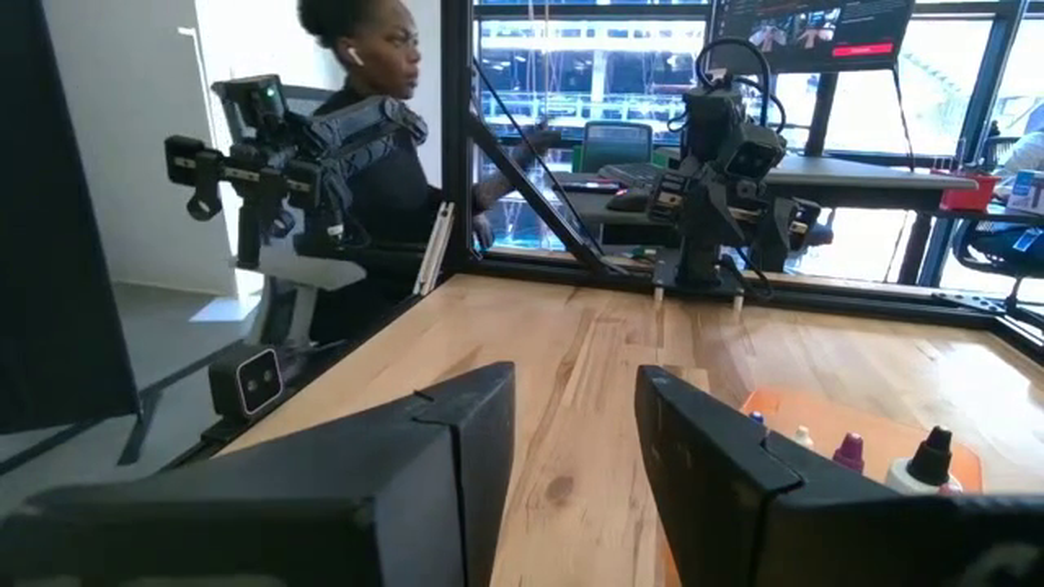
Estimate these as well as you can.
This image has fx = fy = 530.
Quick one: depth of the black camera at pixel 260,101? 715 millimetres
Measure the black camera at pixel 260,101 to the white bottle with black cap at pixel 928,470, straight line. 806 millimetres
